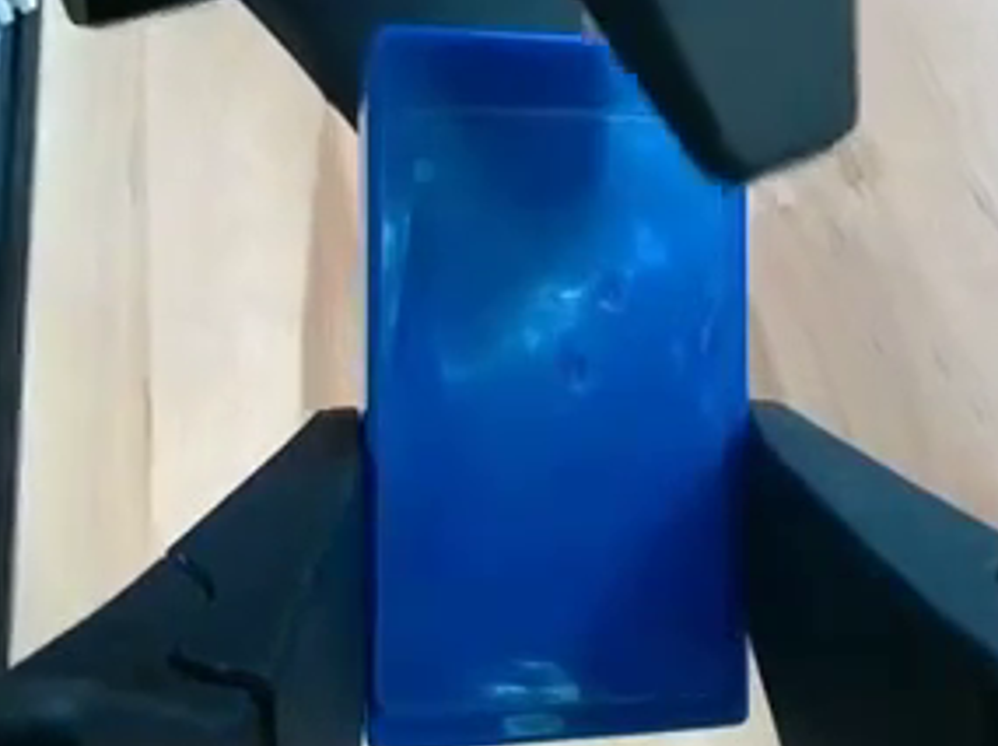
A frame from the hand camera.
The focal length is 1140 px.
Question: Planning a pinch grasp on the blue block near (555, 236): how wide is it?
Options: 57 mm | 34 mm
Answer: 34 mm

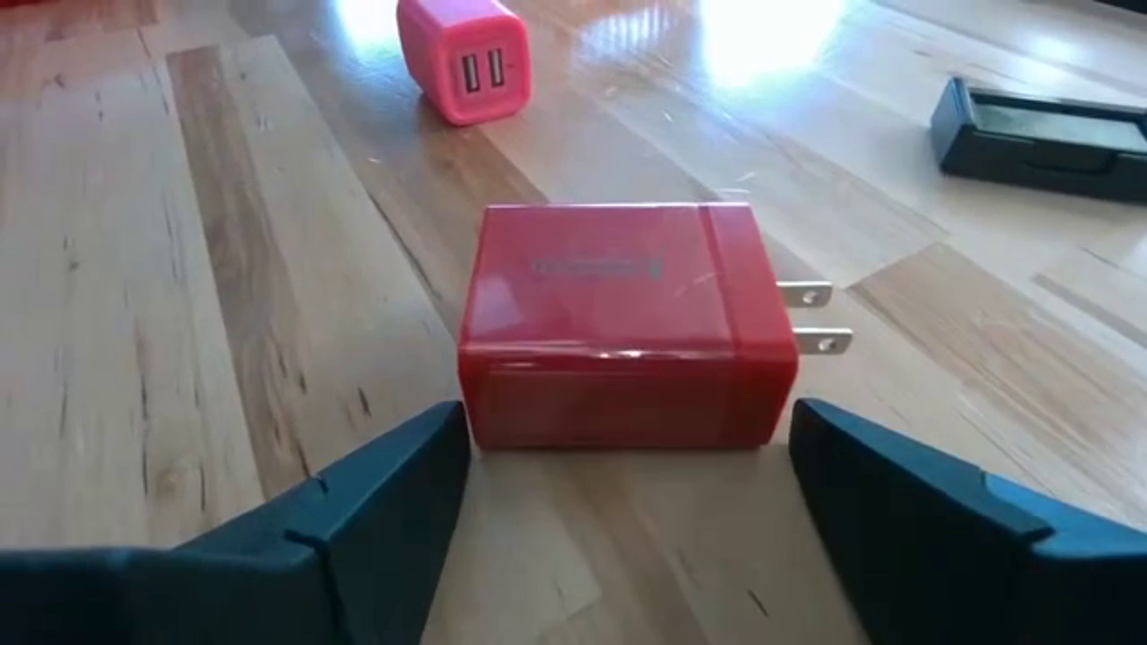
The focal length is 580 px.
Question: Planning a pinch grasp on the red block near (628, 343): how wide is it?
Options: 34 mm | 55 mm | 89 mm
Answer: 55 mm

